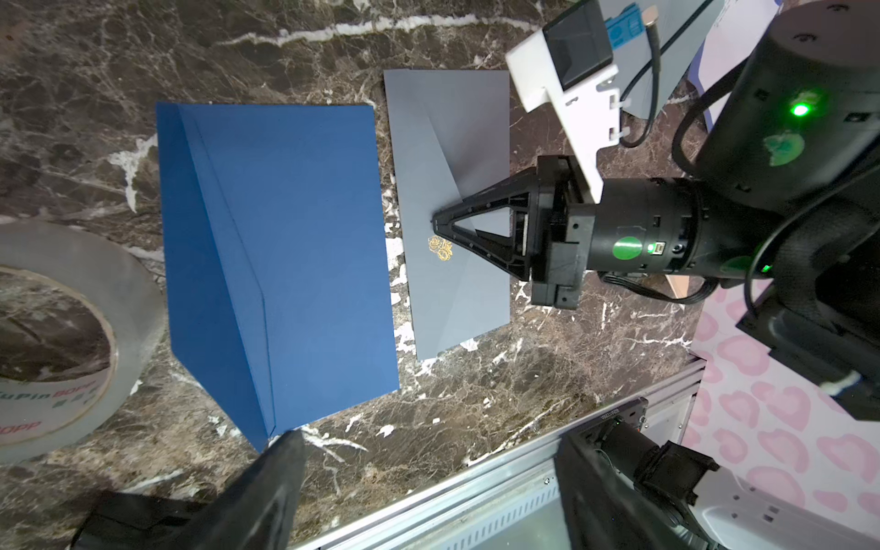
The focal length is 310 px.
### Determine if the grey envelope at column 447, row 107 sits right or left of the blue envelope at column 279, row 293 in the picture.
right

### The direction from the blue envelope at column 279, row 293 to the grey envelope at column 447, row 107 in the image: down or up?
up

